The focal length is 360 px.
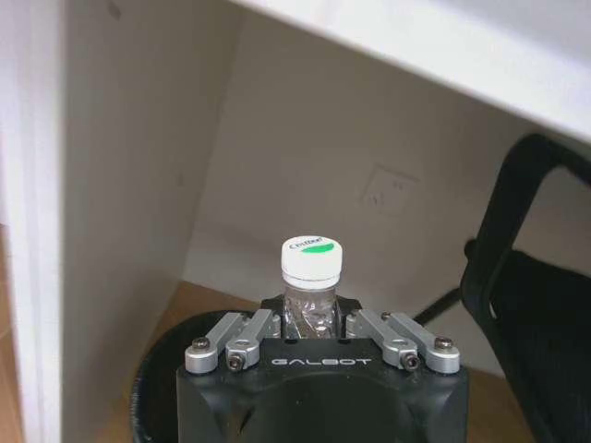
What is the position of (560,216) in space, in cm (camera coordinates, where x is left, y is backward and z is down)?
(-50.1, -66.3, -1.5)

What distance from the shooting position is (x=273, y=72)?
554mm

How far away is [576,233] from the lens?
0.675 metres

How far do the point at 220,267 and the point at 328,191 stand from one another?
28.5cm

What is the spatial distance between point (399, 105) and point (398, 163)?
0.096m

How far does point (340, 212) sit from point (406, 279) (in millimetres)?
218

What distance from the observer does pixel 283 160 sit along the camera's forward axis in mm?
620

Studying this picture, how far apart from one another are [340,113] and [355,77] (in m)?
0.058

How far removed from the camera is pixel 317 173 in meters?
0.629

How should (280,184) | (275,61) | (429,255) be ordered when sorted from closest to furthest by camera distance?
(275,61) < (280,184) < (429,255)

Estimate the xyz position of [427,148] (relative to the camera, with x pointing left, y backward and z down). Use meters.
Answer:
(-0.229, -0.604, -0.128)

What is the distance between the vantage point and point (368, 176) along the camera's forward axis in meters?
0.627

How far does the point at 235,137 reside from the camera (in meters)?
0.603

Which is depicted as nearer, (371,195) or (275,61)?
(275,61)

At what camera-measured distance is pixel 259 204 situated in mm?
669

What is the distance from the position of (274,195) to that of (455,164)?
1.046 feet

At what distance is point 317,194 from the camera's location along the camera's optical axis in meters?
0.650

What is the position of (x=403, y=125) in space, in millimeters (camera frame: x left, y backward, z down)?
(-183, -588, -162)

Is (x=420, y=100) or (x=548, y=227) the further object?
(x=548, y=227)

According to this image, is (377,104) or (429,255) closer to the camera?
(377,104)

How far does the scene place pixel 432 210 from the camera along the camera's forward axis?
26.18 inches

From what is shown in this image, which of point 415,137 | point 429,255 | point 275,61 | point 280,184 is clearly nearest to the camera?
point 275,61

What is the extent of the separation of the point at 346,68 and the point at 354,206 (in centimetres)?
23.6
